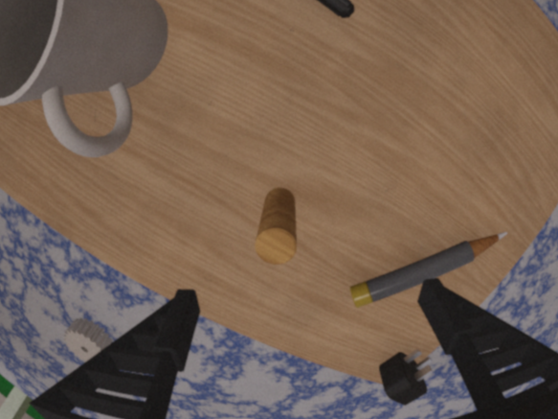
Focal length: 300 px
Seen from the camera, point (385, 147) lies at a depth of 18.1 centimeters.
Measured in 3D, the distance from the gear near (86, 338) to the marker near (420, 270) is 31.6 centimeters.
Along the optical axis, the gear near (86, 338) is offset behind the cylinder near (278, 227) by 10.3 centimeters.
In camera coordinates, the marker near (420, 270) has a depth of 19.8 centimeters.
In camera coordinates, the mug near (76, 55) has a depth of 8.8 centimeters.
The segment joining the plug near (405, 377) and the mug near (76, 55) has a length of 31.1 centimeters.
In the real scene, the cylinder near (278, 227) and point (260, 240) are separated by 1.0 centimeters, point to point.
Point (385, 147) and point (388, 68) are 5.0 centimeters apart.
